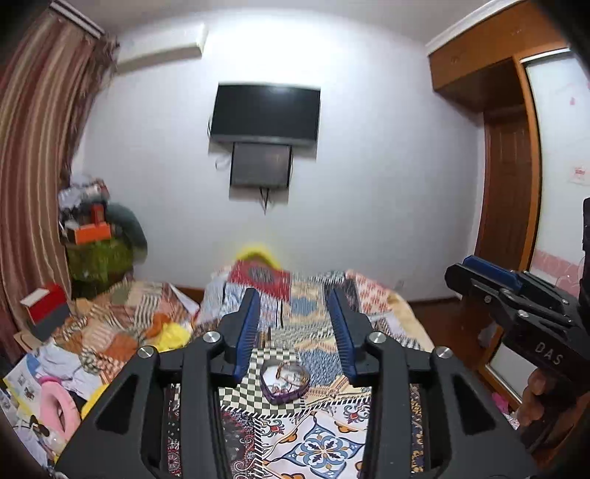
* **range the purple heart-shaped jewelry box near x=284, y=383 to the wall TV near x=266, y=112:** 1.5m
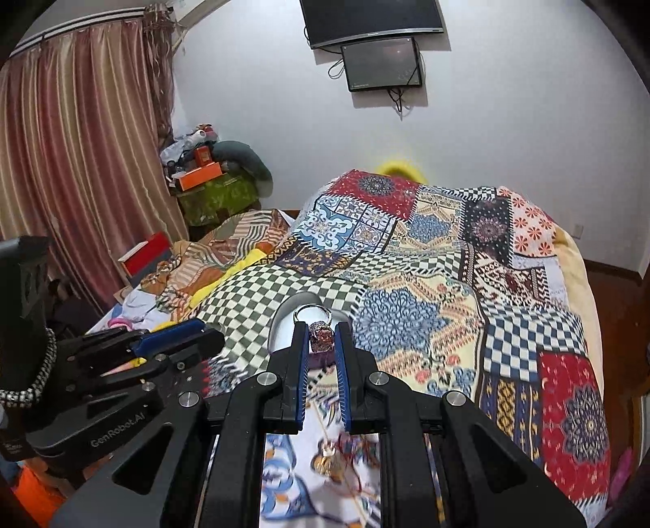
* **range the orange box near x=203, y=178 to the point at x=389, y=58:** 1.3m
